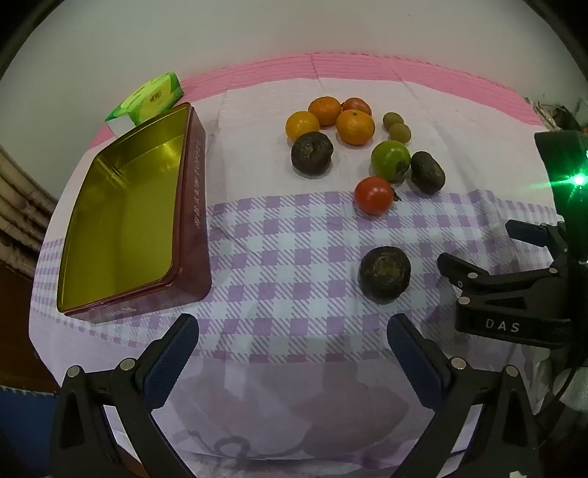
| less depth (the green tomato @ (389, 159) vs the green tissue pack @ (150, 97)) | The green tomato. |
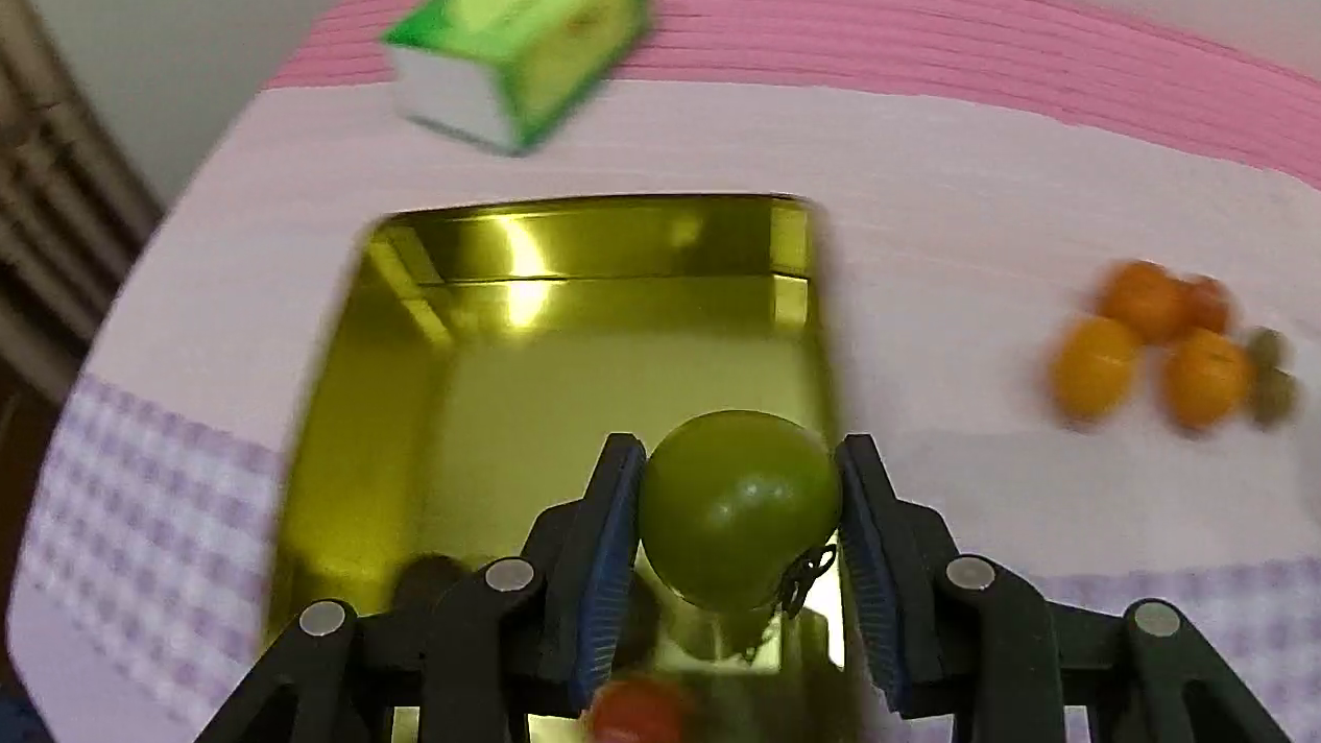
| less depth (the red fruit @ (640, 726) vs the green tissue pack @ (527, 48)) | The red fruit. |
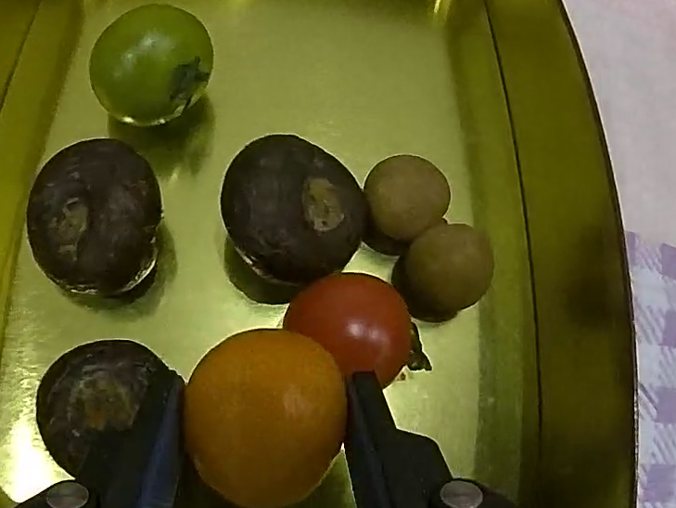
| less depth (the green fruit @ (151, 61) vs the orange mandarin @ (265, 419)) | The orange mandarin. |
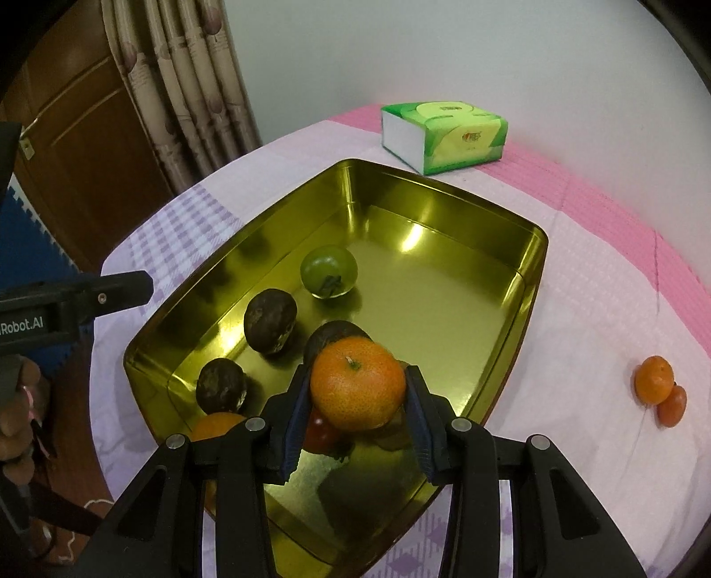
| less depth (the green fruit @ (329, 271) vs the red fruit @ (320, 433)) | The red fruit. |
